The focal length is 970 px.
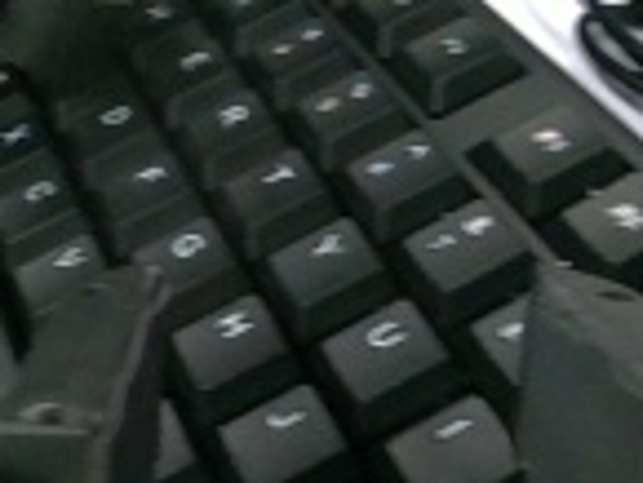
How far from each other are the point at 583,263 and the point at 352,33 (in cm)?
7.0

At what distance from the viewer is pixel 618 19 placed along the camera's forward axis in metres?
0.20

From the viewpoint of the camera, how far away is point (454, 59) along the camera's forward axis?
0.17 m

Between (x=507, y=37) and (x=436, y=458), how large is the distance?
0.282ft

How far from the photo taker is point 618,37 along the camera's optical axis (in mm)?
187

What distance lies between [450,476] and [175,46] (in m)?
0.11

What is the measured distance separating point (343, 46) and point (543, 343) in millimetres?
104

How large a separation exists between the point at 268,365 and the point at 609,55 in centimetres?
9.4

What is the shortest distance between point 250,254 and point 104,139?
0.137 feet

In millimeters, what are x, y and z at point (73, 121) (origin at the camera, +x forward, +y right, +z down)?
(186, -49, -23)

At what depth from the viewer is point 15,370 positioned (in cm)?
15.1

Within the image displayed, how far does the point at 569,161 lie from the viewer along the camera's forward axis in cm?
15.4

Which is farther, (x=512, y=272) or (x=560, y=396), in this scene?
(x=512, y=272)

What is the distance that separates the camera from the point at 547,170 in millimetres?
154

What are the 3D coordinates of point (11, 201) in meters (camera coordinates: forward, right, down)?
(0.175, -0.058, -0.007)

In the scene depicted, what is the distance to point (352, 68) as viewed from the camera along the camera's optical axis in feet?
0.60

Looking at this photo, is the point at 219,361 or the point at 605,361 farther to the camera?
the point at 219,361

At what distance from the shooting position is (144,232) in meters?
0.16

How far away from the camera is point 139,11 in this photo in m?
0.20

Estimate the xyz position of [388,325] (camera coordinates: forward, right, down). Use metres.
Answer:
(0.142, 0.009, 0.012)
